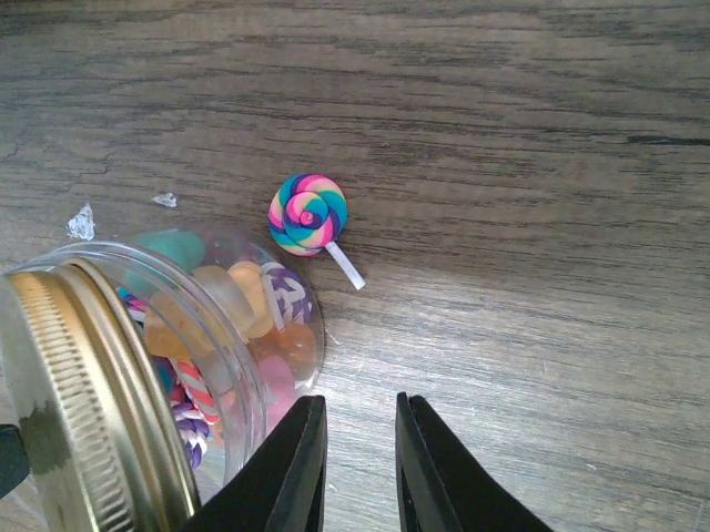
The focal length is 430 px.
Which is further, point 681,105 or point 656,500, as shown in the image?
point 656,500

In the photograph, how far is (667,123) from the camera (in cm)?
11.4

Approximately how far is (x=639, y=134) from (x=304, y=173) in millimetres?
98

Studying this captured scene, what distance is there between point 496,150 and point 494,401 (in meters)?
0.080

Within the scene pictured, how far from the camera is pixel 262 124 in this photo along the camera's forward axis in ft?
0.474

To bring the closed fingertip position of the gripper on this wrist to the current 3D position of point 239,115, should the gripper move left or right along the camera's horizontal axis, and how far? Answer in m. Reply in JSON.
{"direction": "left", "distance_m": 0.040}

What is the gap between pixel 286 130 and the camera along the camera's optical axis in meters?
0.143

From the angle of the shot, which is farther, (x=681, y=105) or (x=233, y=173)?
(x=233, y=173)

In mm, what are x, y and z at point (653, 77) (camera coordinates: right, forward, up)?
(79, 113, 50)

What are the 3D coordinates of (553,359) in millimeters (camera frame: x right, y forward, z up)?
(62, 134, -29)

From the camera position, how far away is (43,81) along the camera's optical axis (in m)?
0.165

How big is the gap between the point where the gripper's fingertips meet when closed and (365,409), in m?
0.063

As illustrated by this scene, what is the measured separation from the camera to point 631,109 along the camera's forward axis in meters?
0.116

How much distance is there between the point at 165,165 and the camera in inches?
6.20

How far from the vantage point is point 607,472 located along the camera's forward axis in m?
0.136

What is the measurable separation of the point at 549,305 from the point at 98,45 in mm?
180

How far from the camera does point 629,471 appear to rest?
0.134 m

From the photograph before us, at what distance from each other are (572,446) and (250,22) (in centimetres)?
17.2

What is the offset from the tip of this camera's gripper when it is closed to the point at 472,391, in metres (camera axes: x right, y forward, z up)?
(0.038, 0.048, -0.007)

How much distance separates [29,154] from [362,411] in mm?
167

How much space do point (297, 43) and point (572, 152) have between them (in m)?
0.090

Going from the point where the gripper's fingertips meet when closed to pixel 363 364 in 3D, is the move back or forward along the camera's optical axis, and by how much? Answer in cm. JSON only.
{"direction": "forward", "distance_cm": 5.7}

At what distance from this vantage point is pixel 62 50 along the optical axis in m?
0.160

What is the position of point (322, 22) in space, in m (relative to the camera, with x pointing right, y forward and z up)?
(-0.009, 0.133, 0.075)
